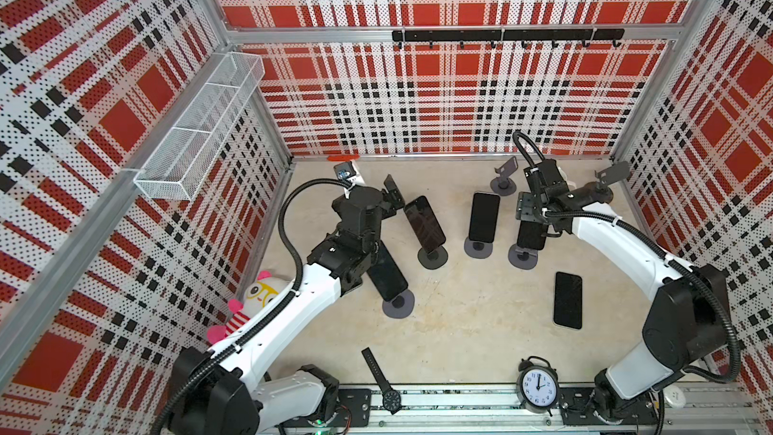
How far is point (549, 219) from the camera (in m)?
0.638
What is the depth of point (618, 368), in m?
0.621
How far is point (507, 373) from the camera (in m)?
0.795
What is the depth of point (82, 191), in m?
0.560
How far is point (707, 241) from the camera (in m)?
0.860
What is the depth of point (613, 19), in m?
0.894
